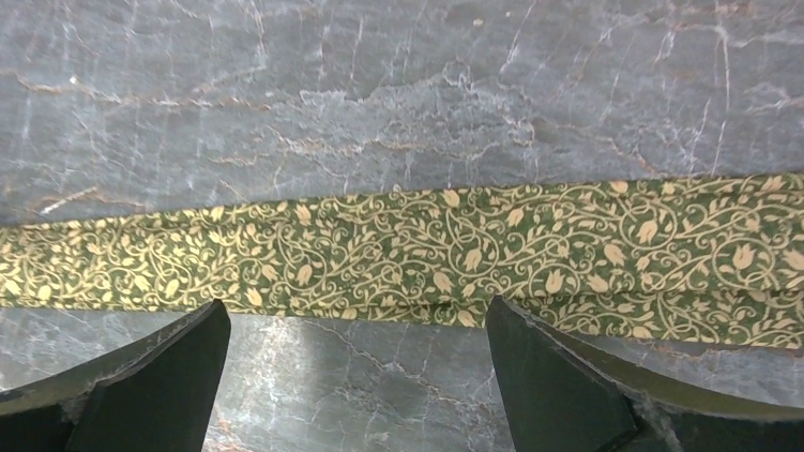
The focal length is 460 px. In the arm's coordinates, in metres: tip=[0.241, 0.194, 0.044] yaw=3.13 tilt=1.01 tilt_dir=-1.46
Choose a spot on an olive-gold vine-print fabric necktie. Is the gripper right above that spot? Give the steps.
Olive-gold vine-print fabric necktie: at (665, 259)
Going straight down, the gripper lands at: (369, 310)
Offset right in the picture ~ 0.101 m
Offset up in the picture ~ 0.016 m
Picture right, in the arm's axes = (cos(yaw), sin(yaw)) = (cos(3.13), sin(3.13)) = (-1.000, 0.012)
Picture up, in the arm's axes = (-sin(yaw), cos(yaw)) = (-0.012, -1.000)
Move = offset right * picture right + offset up * picture up = 0.101 * (-1.000, 0.012) + 0.016 * (-0.012, -1.000) = (-0.101, -0.015) m
New position = tip + move = (0.241, 0.194) + (-0.101, -0.015) = (0.140, 0.179) m
Distance to move = sqrt((-0.101)**2 + (-0.015)**2) = 0.102 m
Lined up (within 0.02 m)? 0.102 >= 0.02, so no
